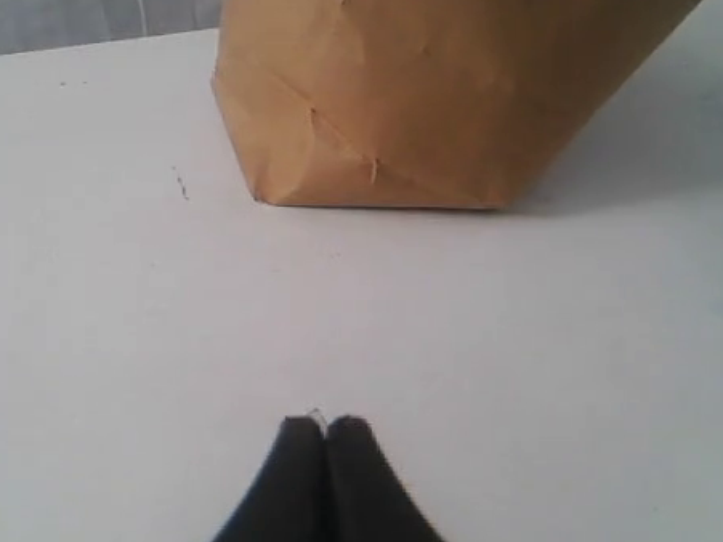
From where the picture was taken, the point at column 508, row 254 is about forty-three centimetres away.
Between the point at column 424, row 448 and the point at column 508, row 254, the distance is fifteen centimetres.
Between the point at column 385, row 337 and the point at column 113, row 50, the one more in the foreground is the point at column 385, row 337.
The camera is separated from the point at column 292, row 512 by nine centimetres.
